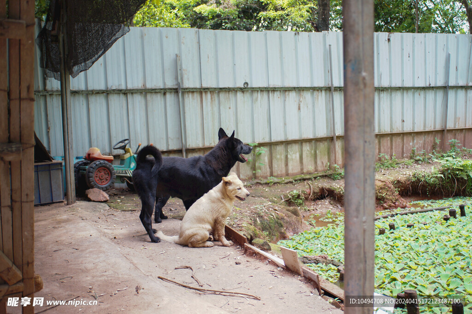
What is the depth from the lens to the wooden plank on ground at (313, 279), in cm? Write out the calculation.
Edges: (301, 268), (321, 291)
Real span parallel to the image plane: about 32.1 cm
Span in pixels = sqrt((321 - 301)^2 + (291 - 268)^2) = 30 px
Focal length: about 330 px
Depth = focal length * real span / span in pixels = 330 * 32.1 / 30 = 353.1 cm
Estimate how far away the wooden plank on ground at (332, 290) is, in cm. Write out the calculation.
Edges: (319, 282), (344, 295)
Real span parallel to the image plane: about 29.4 cm
Span in pixels = sqrt((344 - 319)^2 + (295 - 282)^2) = 28 px
Depth = focal length * real span / span in pixels = 330 * 29.4 / 28 = 346.5 cm
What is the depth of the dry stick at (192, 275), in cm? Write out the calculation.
Edges: (175, 267), (202, 286)
Real span parallel to the image plane: about 35.9 cm
Span in pixels = sqrt((202 - 175)^2 + (286 - 267)^2) = 33 px
Depth = focal length * real span / span in pixels = 330 * 35.9 / 33 = 359.0 cm
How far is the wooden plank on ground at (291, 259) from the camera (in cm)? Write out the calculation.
Edges: (280, 246), (302, 275)
Real span parallel to the image plane: about 39.3 cm
Span in pixels = sqrt((302 - 280)^2 + (275 - 246)^2) = 36 px
Depth = focal length * real span / span in pixels = 330 * 39.3 / 36 = 360.2 cm
